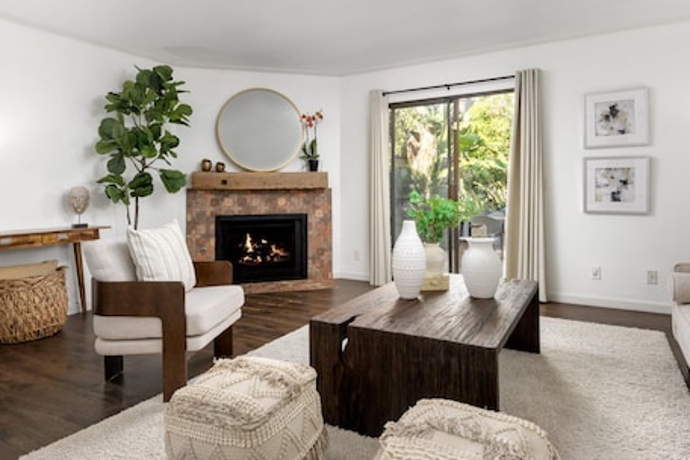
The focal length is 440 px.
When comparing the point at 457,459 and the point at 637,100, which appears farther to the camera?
the point at 637,100

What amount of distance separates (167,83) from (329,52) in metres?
1.60

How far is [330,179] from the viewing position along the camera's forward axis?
521cm

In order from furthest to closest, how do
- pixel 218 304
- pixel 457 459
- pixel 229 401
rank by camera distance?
1. pixel 218 304
2. pixel 229 401
3. pixel 457 459

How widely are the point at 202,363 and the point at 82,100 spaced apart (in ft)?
9.20

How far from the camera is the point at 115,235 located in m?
4.34

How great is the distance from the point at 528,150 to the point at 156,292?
133 inches

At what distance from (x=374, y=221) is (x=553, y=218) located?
1.84 m

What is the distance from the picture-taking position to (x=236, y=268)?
4.81 m

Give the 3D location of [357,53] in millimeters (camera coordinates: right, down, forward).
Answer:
(132, -1807, 4382)

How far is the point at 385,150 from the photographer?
491 centimetres

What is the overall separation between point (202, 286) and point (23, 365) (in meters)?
1.16

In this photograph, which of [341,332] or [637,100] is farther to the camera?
[637,100]

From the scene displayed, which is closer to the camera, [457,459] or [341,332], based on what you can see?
[457,459]

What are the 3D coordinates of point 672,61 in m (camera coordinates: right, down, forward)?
(2.71, -1.40, 3.51)

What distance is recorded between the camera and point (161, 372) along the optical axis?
267 cm

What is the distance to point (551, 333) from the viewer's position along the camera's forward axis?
321 cm

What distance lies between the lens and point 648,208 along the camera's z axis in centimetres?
370

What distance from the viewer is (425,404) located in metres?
1.41

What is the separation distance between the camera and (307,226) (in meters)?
4.99

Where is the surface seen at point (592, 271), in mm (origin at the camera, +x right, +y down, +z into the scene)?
(2223, 362, 3984)

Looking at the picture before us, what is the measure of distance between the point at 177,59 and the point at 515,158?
3.56 m

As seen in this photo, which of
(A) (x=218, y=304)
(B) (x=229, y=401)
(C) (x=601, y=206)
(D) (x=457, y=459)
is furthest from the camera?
(C) (x=601, y=206)
